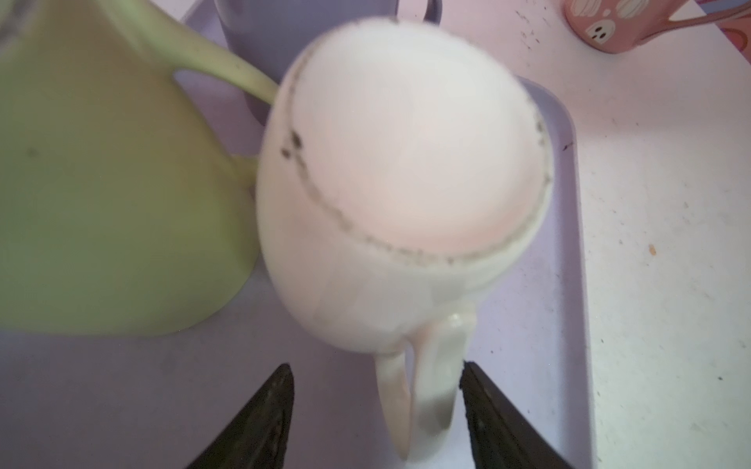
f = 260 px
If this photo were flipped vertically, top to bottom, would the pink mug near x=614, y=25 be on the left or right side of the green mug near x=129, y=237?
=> right
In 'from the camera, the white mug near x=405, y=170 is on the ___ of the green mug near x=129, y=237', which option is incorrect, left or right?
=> left
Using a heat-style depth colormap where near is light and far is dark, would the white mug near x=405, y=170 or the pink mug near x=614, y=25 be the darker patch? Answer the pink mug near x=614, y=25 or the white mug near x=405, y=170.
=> the pink mug
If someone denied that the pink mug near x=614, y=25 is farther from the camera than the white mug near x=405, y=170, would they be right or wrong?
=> wrong
